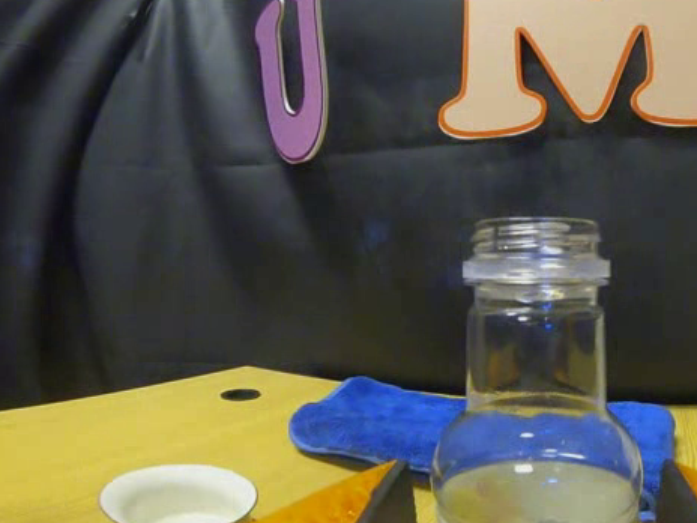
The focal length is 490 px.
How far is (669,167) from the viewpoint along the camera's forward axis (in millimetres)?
425

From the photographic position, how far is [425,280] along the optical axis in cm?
61.1

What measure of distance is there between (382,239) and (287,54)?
0.375 meters

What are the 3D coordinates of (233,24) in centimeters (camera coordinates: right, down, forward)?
(-27.8, -50.8, 84.0)

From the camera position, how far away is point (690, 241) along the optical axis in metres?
0.418

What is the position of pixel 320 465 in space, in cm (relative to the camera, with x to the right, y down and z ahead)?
(-4.1, 21.1, 42.0)

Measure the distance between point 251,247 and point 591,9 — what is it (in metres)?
0.631

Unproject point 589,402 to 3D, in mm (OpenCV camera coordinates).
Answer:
(67, 48, 121)

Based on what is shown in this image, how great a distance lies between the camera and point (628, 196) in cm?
45.5

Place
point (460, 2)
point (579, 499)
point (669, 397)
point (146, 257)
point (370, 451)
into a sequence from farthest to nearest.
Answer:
point (146, 257) > point (460, 2) > point (669, 397) > point (370, 451) > point (579, 499)

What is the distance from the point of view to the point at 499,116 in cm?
53.4

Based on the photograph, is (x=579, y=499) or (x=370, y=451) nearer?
(x=579, y=499)

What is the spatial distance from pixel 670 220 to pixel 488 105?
0.884 ft

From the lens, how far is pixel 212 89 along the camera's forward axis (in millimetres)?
859

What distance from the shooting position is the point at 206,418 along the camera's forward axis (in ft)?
1.899

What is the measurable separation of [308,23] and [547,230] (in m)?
0.655

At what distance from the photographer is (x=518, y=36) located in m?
0.510

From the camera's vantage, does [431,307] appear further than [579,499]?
Yes

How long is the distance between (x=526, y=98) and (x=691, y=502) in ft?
1.742

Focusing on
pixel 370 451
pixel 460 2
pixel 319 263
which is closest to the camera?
pixel 370 451

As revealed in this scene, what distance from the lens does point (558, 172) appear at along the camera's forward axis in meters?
0.502

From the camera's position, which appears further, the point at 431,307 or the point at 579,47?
the point at 431,307

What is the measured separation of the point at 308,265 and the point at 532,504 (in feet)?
2.030
